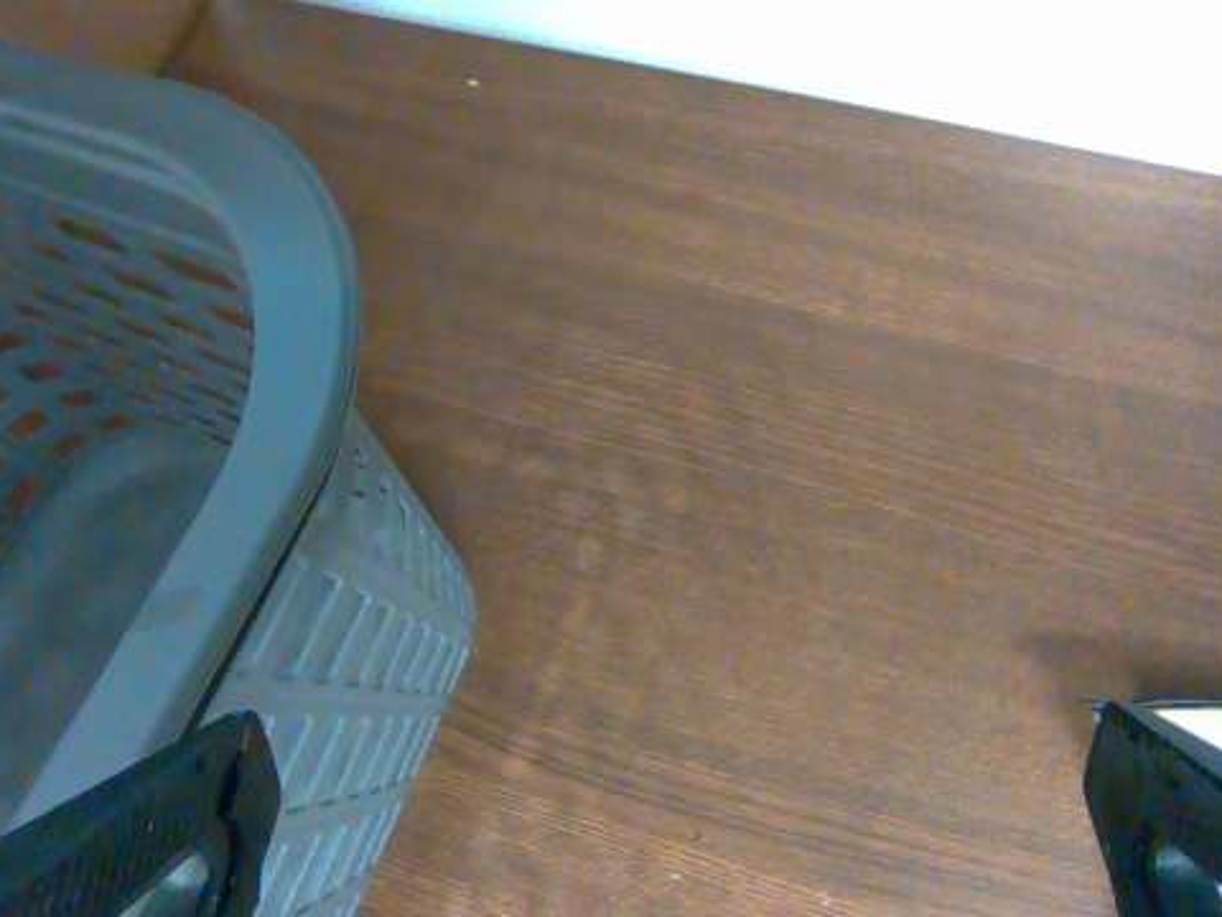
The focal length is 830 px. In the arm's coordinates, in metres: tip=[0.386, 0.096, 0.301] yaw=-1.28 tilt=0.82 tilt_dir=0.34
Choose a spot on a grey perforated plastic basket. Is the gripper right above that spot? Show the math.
Grey perforated plastic basket: pixel (133, 472)
Going straight down, the gripper lands at: (723, 771)
Gap right in the image ~ -0.298 m
Gap up in the image ~ 0.138 m
Image right, in the arm's axes = (cos(yaw), sin(yaw)) = (cos(-1.28), sin(-1.28)) = (0.287, -0.958)
Image up, in the arm's axes = (-sin(yaw), cos(yaw)) = (0.958, 0.287)
Move = gap right * image right + gap up * image up = -0.298 * (0.287, -0.958) + 0.138 * (0.958, 0.287) = (0.047, 0.325) m
Goal = tip + move = (0.386, 0.096) + (0.047, 0.325) = (0.433, 0.421) m
Distance to move = sqrt(0.047**2 + 0.325**2) = 0.328 m
Lined up (within 0.02 m)? 0.328 >= 0.02, so no
